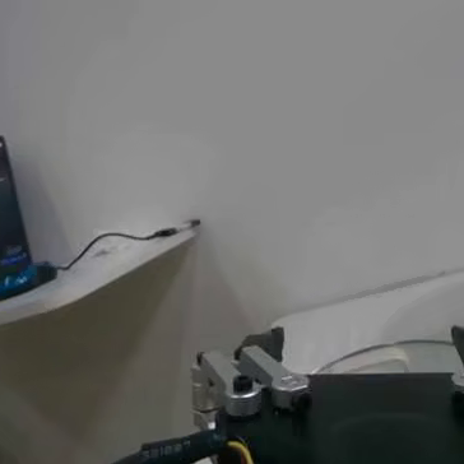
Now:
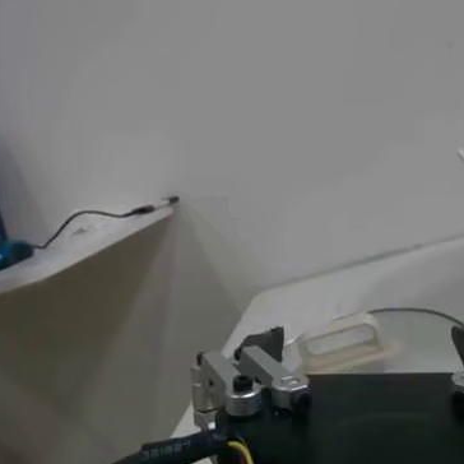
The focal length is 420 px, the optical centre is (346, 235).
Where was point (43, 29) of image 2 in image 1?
[76, 55]
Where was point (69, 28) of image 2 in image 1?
[101, 54]
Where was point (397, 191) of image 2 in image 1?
[421, 217]
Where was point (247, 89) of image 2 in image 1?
[273, 114]
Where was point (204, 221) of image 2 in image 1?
[225, 244]
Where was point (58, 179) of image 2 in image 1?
[82, 200]
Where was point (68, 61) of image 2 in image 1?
[98, 86]
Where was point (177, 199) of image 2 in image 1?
[199, 222]
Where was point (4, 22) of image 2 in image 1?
[40, 48]
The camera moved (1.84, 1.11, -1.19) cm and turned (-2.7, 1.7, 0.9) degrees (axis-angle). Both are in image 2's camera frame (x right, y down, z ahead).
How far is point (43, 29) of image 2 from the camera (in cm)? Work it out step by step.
Same point in image 1: (76, 55)
Lens distortion: small
With the camera's turn undone = (76, 55) rotated by (2.7, -1.7, -0.9) degrees = (49, 32)
Parallax in x = 49 − 43 = 6 px, too small to triangulate
Estimated depth ≈ 71.0 cm
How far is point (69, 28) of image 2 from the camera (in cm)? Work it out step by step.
Same point in image 1: (101, 54)
Lens distortion: small
With the camera's turn undone = (101, 54) rotated by (2.7, -1.7, -0.9) degrees = (75, 31)
Parallax in x = 75 − 69 = 6 px, too small to triangulate
Estimated depth ≈ 70.8 cm
